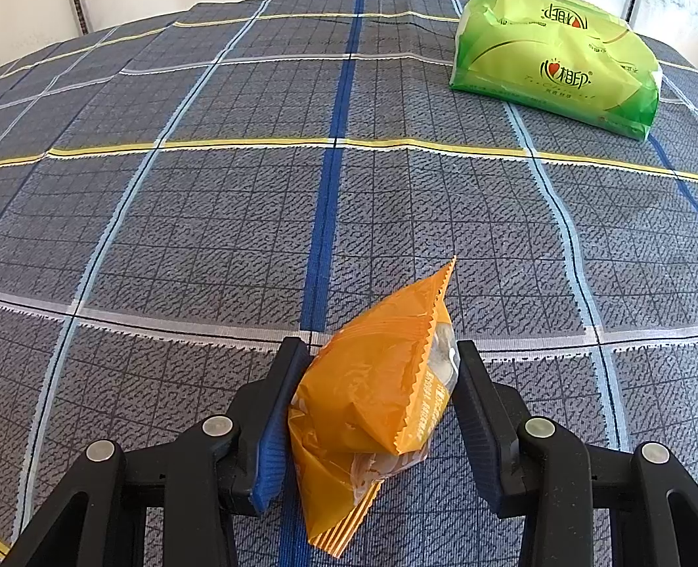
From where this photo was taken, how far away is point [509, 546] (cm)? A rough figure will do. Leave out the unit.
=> 9
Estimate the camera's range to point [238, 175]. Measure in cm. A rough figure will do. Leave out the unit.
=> 19
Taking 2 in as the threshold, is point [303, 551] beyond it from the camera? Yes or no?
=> yes
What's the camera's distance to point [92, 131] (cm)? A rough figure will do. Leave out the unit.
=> 22
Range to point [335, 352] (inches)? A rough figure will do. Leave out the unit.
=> 4
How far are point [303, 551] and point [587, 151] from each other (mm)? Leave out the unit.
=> 232
